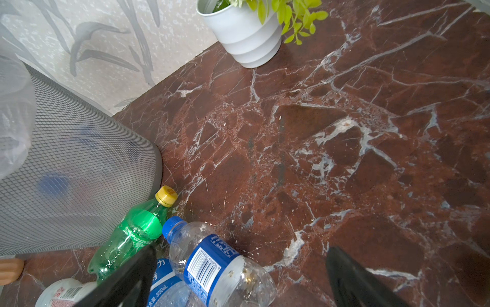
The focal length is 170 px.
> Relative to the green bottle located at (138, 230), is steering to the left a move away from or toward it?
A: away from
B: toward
B
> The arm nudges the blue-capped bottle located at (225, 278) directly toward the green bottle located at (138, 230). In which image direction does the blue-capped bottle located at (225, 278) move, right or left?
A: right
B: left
B
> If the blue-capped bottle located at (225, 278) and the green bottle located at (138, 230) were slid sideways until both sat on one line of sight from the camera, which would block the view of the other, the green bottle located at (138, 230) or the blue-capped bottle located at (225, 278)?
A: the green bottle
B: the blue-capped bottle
B
